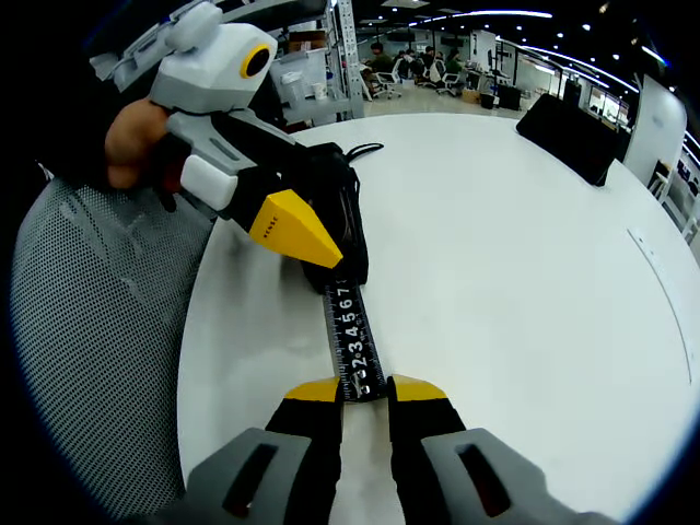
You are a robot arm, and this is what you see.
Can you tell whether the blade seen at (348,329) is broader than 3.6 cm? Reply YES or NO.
NO
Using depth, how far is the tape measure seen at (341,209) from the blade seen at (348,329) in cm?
7.0 cm
